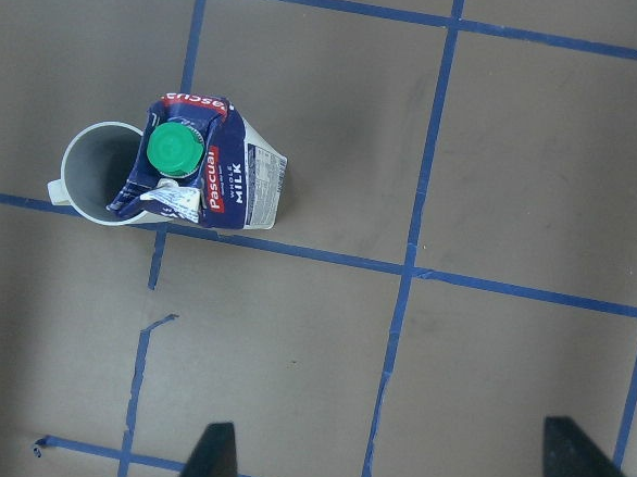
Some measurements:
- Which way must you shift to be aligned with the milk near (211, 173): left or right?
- Left!
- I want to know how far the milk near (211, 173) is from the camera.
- Its depth is about 31.9cm.
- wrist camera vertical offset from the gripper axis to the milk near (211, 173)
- Roughly 8.7cm up.
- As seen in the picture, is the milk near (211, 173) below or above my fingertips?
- In the picture, the milk near (211, 173) is above the fingertips.
